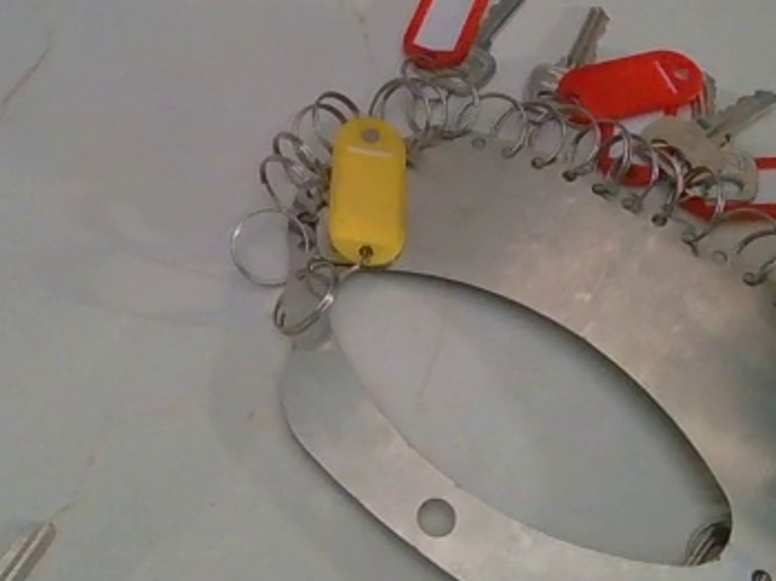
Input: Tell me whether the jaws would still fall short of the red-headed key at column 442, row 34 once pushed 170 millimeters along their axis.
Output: yep
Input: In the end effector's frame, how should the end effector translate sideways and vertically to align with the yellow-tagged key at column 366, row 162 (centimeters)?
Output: right by 0.8 centimeters and down by 2.8 centimeters
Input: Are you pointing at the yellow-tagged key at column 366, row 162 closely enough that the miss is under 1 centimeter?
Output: nope
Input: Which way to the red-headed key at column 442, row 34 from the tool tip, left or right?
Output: right
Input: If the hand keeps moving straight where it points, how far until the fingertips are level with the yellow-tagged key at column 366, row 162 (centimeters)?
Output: 16.4 centimeters
